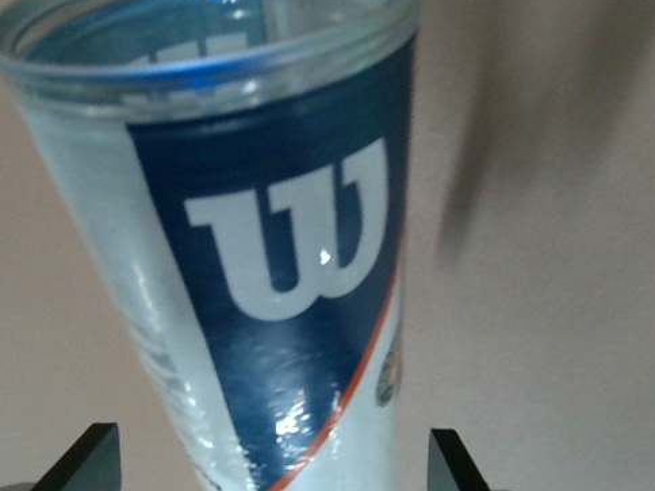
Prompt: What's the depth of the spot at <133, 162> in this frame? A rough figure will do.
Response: About 0.08m.

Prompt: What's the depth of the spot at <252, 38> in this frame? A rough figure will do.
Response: About 0.13m.

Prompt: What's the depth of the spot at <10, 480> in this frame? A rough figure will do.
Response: About 0.33m.

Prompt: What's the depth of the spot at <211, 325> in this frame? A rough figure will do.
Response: About 0.10m.

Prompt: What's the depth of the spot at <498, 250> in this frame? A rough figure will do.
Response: About 0.18m.

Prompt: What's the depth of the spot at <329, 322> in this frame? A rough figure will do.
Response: About 0.10m.

